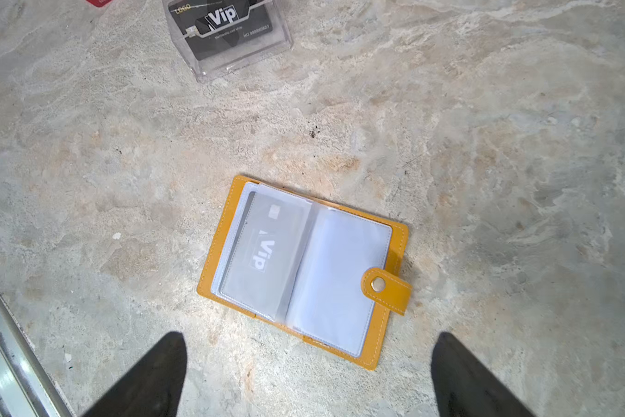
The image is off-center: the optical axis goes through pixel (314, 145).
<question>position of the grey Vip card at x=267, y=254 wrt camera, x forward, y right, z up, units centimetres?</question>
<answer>26.4, -3.0, -6.4</answer>
